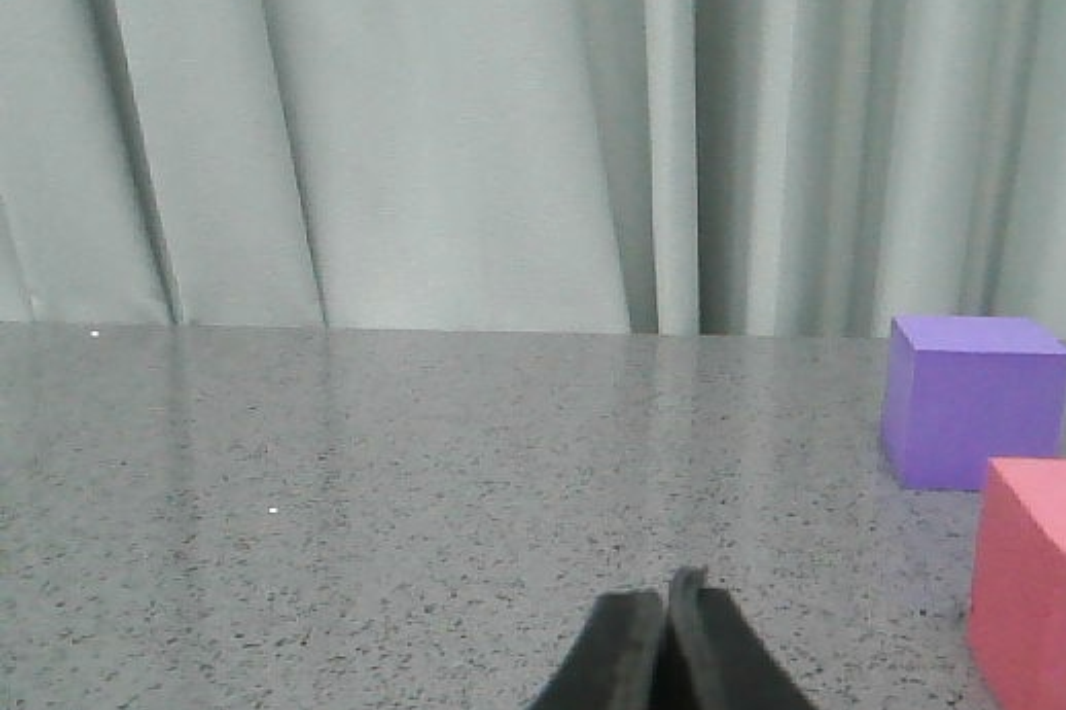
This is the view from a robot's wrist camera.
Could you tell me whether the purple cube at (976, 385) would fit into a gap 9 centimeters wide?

Yes

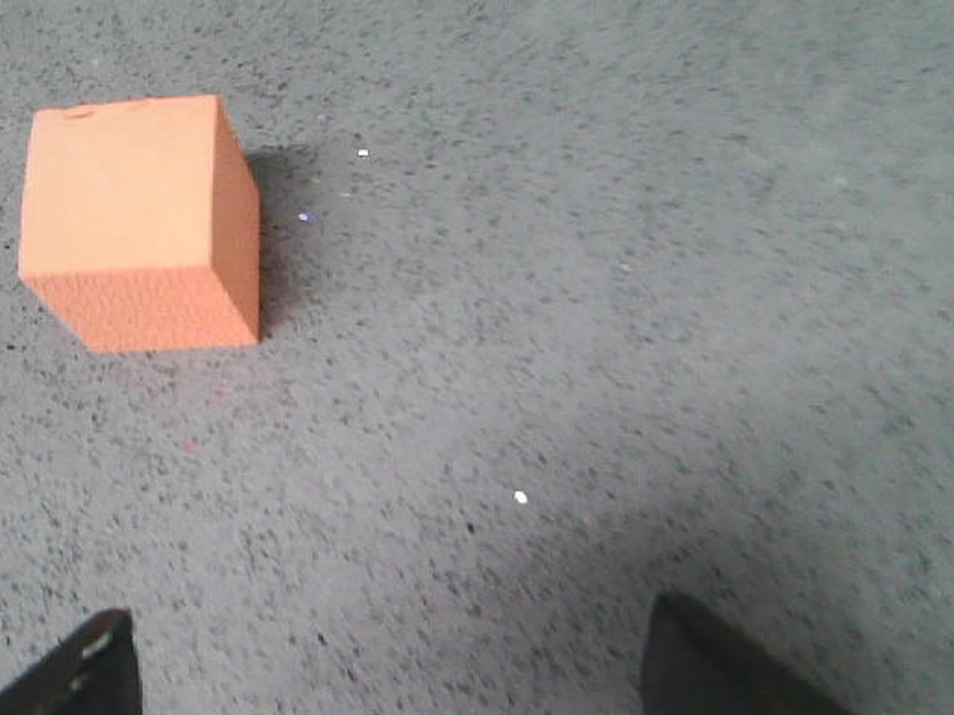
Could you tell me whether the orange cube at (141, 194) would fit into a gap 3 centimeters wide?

No

